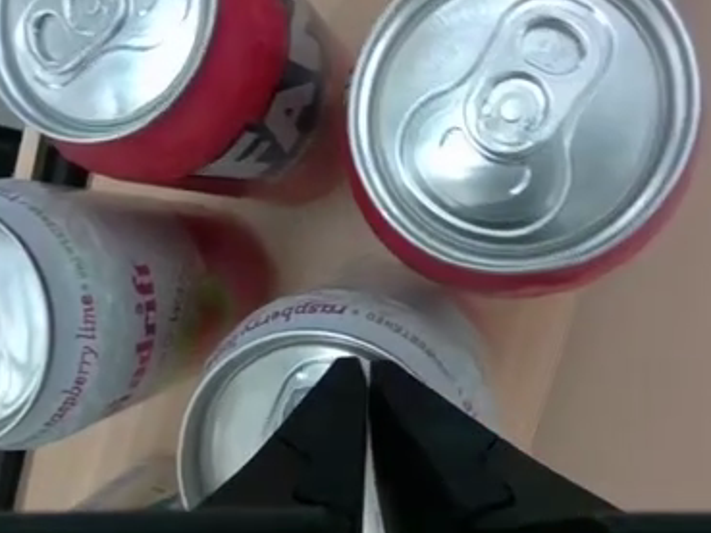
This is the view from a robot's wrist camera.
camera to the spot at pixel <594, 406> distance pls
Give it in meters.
0.271 meters
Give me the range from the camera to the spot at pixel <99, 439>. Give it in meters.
0.273 meters
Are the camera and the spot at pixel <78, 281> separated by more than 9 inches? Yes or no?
No
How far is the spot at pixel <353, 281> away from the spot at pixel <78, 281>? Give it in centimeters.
12.2 centimeters
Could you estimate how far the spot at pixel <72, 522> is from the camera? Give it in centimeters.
3.4 centimeters
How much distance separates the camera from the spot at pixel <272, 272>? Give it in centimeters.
24.1 centimeters
